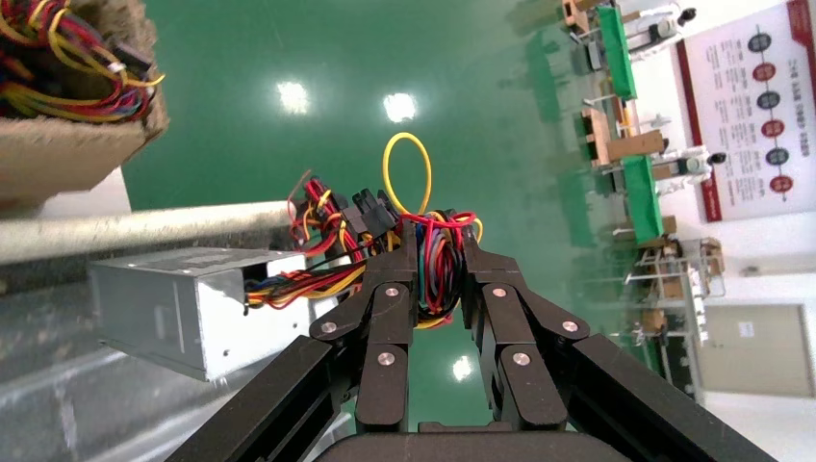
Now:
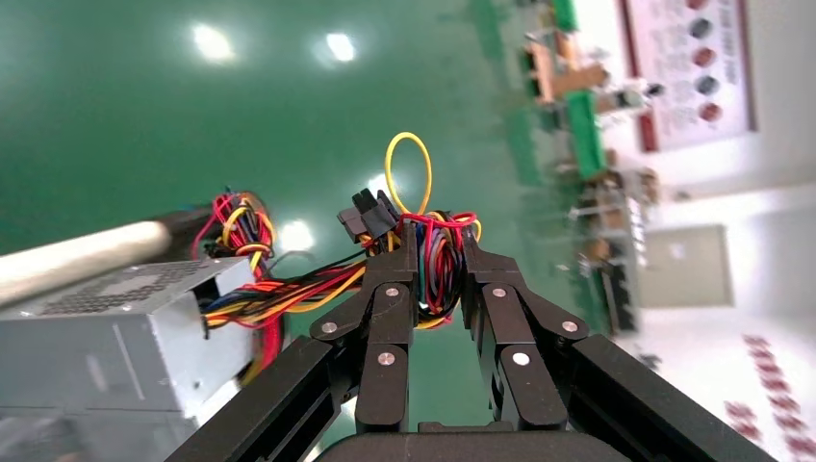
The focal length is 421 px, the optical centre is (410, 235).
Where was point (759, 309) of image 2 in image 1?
out of view
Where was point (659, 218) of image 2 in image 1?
[724, 291]
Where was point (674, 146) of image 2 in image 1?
[740, 217]
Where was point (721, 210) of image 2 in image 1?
[797, 288]
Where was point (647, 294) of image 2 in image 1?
[710, 373]
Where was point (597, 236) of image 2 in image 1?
[653, 305]
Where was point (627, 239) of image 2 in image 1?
[687, 310]
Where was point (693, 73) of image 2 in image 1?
[761, 144]
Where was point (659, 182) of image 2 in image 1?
[724, 253]
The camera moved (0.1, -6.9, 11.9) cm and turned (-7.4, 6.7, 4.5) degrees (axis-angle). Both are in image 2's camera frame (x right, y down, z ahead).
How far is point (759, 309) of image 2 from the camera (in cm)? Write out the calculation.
Same point in image 1: out of view, so can't triangulate
Depth by eye ≈ 605.7 cm
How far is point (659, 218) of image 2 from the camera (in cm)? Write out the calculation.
Same point in image 1: (724, 291)
Lens distortion: small
Without the rotation = (724, 291) rotated by (7.4, -6.7, -4.5) degrees = (653, 213)
Disparity in x = 653 - 659 = -6 px, too small to triangulate
Depth by eye ≈ 615.3 cm
